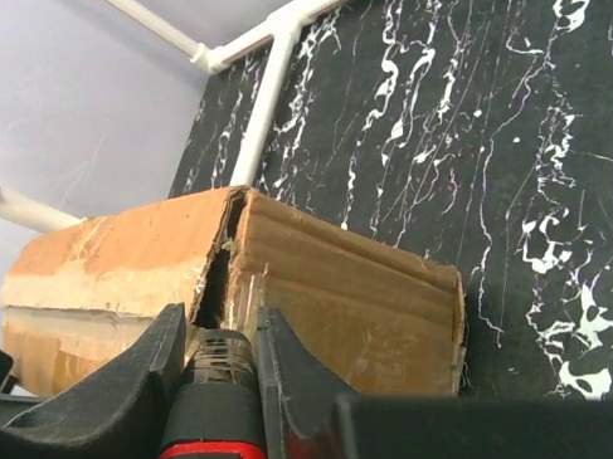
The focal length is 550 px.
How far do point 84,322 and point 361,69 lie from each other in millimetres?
409

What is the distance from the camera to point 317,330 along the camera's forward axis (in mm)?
263

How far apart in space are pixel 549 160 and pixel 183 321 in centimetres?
33.7

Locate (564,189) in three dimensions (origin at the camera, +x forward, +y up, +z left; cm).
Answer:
(38.0, 2.6, -16.9)

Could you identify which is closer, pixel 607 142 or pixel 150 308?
pixel 150 308

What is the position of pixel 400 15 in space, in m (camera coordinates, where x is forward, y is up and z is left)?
(0.587, 0.221, -0.095)

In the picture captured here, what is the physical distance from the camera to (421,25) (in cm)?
55.5

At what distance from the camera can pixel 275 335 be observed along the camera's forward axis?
4.68 inches

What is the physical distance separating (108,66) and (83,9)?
3.39 inches

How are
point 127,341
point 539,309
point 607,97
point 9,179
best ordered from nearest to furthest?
point 127,341 → point 539,309 → point 607,97 → point 9,179

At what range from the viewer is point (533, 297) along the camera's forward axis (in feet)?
1.193

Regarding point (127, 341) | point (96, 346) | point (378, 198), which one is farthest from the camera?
point (378, 198)

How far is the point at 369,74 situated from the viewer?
0.582 meters

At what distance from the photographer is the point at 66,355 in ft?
1.073

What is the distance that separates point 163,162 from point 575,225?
2.147ft

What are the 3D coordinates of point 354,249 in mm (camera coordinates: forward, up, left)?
(289, -11, -24)

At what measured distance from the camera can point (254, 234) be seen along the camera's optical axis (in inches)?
9.46

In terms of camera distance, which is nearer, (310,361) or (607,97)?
(310,361)

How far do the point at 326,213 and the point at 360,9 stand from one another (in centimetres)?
26.2

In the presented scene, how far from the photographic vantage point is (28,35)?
2.412 ft

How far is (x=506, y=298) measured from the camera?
37.6cm

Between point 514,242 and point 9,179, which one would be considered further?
point 9,179

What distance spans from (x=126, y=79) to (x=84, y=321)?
0.618 metres
